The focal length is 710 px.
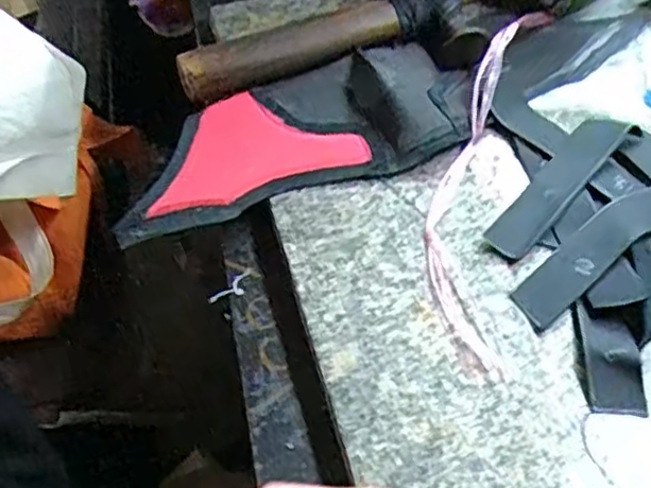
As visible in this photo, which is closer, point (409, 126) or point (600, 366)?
point (600, 366)

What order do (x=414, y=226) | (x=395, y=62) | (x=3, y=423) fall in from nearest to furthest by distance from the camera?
1. (x=414, y=226)
2. (x=395, y=62)
3. (x=3, y=423)

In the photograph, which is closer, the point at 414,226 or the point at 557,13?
the point at 414,226

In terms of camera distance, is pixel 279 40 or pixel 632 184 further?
pixel 279 40

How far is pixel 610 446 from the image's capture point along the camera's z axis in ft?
1.04

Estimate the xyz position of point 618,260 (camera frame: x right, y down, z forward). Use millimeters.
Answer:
(145, 8, 351)

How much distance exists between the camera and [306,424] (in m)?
0.34

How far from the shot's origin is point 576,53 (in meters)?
0.44

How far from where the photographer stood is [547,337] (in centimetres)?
34.4

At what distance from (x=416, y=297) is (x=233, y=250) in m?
0.12

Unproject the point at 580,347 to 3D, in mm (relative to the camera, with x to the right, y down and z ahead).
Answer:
(121, 49, 337)

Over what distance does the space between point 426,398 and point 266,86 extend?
0.722ft

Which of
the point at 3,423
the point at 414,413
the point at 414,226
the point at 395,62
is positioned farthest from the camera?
the point at 3,423

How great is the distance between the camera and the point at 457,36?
1.435 feet

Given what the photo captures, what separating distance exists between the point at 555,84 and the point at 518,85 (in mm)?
26

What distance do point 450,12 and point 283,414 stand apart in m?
0.27

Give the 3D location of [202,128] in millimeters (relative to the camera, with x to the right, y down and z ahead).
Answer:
(-72, -67, 415)

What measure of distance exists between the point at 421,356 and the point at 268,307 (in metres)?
0.09

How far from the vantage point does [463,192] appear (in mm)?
392

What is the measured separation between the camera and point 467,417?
324 millimetres

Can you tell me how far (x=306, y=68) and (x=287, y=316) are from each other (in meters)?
0.17

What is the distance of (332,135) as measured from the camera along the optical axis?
0.41 m

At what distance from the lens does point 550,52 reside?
43.7 centimetres
